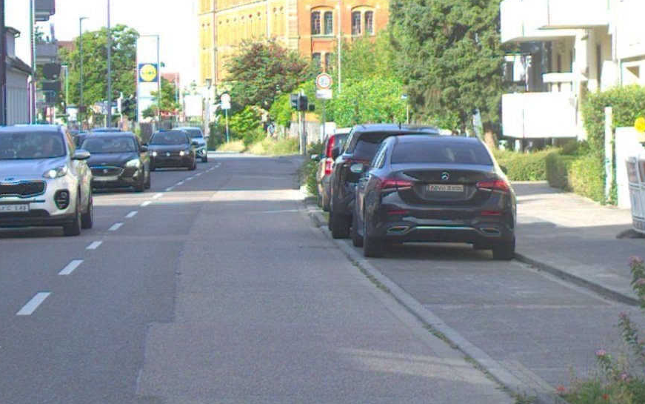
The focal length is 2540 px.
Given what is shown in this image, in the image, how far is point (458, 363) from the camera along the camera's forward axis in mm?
16722

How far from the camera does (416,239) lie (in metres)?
29.3

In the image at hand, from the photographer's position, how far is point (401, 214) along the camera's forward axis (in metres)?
29.3

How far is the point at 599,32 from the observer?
2725 inches

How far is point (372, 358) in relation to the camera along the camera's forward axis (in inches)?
663

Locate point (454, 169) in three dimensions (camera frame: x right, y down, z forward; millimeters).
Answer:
(1527, -374, 29378)

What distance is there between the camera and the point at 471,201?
95.8ft

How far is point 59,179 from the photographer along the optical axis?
36491mm

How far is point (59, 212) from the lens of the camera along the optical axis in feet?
120

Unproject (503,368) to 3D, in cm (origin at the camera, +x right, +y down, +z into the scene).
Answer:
(116, 105, 1622)

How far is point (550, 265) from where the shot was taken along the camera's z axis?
1127 inches
